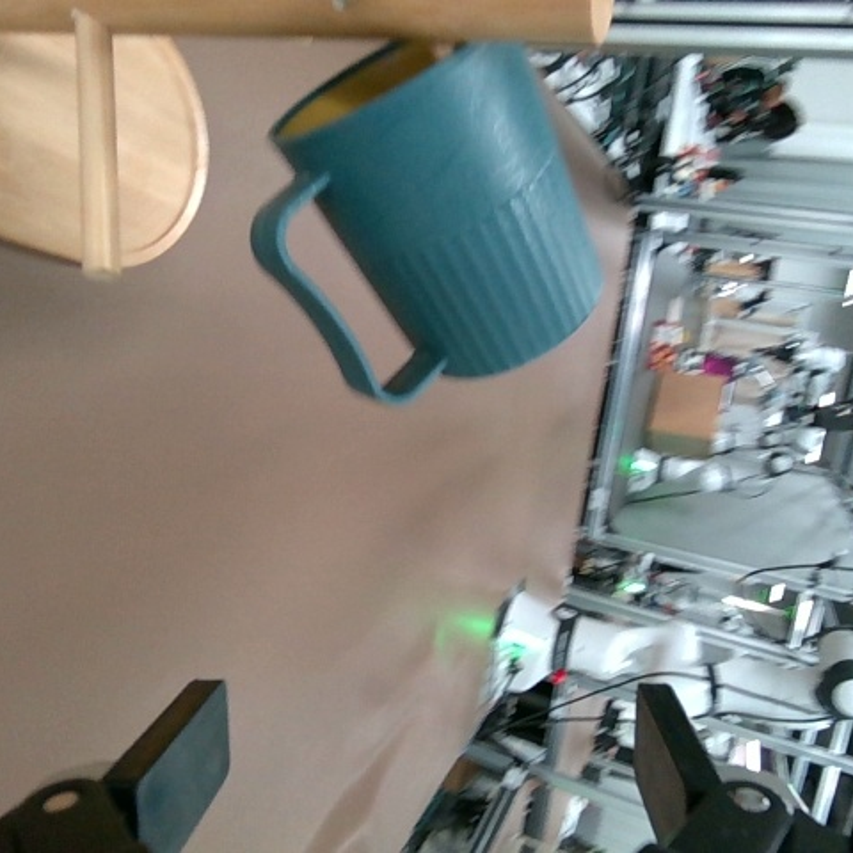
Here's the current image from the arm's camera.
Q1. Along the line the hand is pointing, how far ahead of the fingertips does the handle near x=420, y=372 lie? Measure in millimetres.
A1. Approx. 75mm

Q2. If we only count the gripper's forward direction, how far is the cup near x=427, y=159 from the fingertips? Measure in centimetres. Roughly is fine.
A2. Approx. 4cm

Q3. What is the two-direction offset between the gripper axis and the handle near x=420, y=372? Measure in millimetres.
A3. 9mm to the left, then 77mm up

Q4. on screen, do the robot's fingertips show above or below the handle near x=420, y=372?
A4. Below

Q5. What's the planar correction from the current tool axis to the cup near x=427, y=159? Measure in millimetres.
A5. 4mm to the left, then 135mm up

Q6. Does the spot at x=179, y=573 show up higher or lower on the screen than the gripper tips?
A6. Higher

